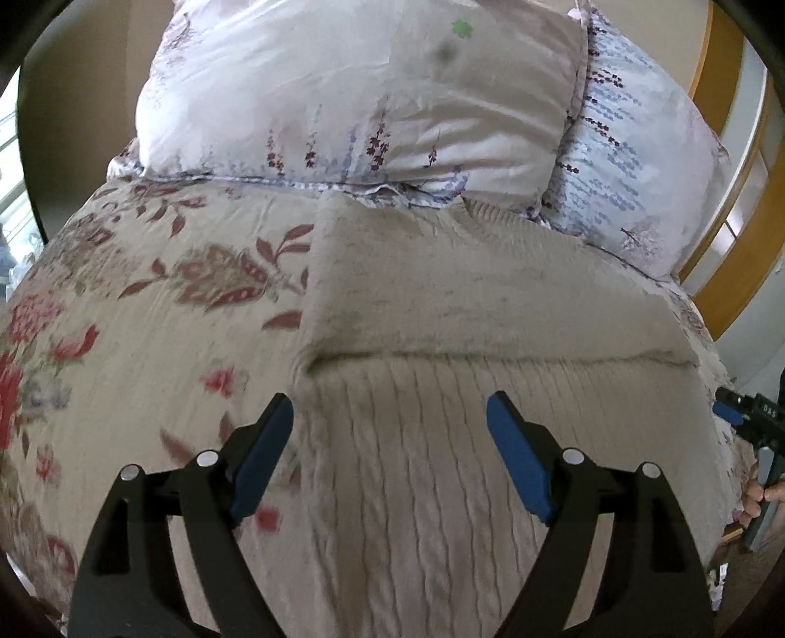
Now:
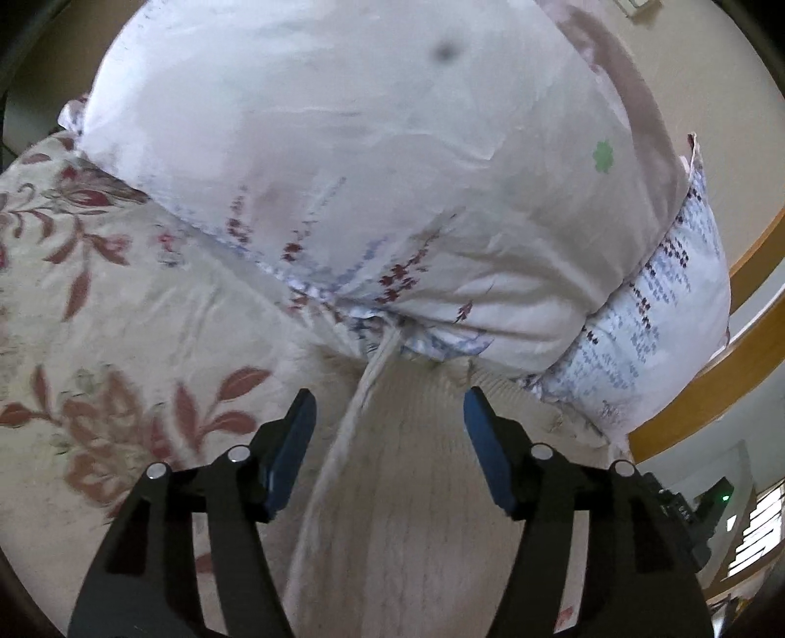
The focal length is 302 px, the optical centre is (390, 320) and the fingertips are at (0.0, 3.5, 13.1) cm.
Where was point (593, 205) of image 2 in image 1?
[476, 57]
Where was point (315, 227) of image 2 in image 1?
[317, 136]
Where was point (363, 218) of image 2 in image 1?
[340, 120]
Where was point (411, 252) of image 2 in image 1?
[375, 127]
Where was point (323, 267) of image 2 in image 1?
[331, 160]
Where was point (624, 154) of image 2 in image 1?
[480, 20]
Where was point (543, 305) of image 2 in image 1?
[492, 138]
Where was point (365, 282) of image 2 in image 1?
[359, 158]
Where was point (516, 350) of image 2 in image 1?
[492, 176]
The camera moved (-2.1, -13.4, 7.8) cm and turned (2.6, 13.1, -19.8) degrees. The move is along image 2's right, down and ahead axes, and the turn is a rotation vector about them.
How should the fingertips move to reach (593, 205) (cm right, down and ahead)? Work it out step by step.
Match in image 1: (476, 57)
Lens distortion: too large to triangulate
Depth ≈ 15.7 cm
Right of the camera ≈ 13.5 cm
Down from the camera ≈ -7.6 cm
From the fingertips = (right, down, depth) - fingertips = (13.5, -7.6, 15.7) - (0.0, 3.5, 13.1) = (13.5, -11.1, 2.6) cm
If I closed now, would that point be between the fingertips? no
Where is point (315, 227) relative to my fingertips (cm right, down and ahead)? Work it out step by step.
Match in image 1: (317, 136)
Lens distortion: too large to triangulate
Depth ≈ 15.6 cm
Right of the camera ≈ -4.1 cm
Down from the camera ≈ -5.0 cm
From the fingertips = (right, down, depth) - fingertips = (-4.1, -5.0, 15.6) - (0.0, 3.5, 13.1) = (-4.1, -8.5, 2.5) cm
If I closed now, would that point be between the fingertips? no
